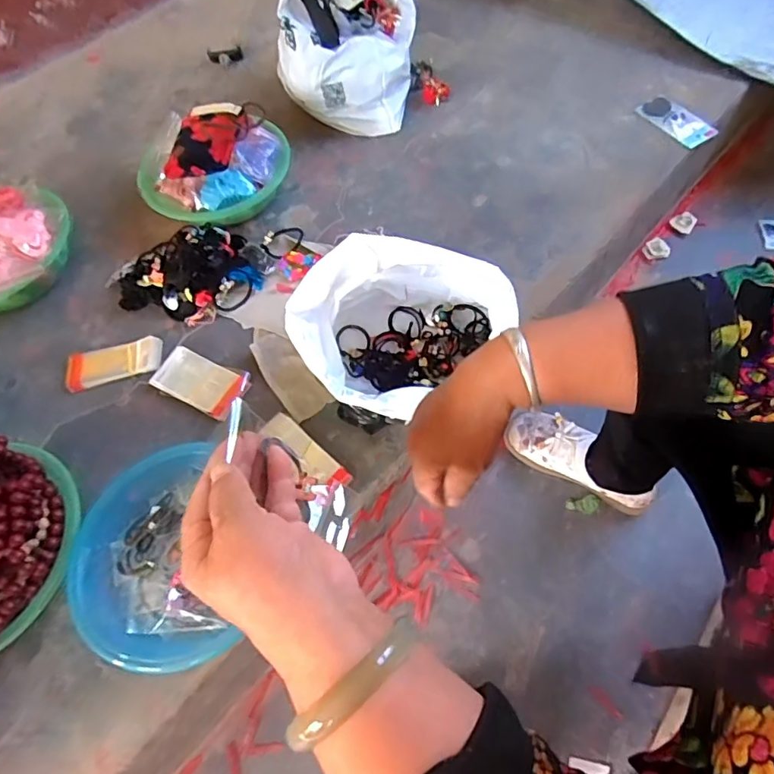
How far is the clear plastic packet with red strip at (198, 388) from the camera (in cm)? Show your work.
Edge pixels: (166, 357), (242, 396)
Physical size ≈ 11.7 cm
Size in pixels = sqrt((242 - 166)^2 + (396 - 357)^2) = 85 px
Focal length ≈ 520 px
Distance from the camera = focal length * physical size / size in pixels = 520 * 11.7 / 85 = 71.6 cm
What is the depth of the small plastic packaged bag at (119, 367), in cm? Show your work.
Edge pixels: (65, 375), (162, 352)
Physical size ≈ 14.1 cm
Size in pixels = sqrt((162 - 65)^2 + (375 - 352)^2) = 100 px
Distance from the camera = focal length * physical size / size in pixels = 520 * 14.1 / 100 = 73.3 cm
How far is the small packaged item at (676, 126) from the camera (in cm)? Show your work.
Edge pixels: (644, 102), (706, 141)
Physical size ≈ 13.4 cm
Size in pixels = sqrt((706 - 644)^2 + (141 - 102)^2) = 73 px
Distance from the camera = focal length * physical size / size in pixels = 520 * 13.4 / 73 = 95.5 cm
